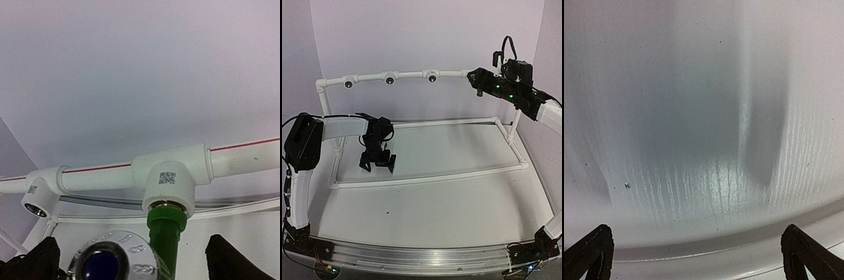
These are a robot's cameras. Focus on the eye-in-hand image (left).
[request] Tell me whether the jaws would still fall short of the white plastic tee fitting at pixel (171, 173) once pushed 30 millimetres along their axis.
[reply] Yes
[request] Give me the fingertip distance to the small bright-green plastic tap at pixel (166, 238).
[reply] roughly 3.2 centimetres
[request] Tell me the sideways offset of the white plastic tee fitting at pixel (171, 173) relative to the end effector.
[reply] Something like 2.4 centimetres right.
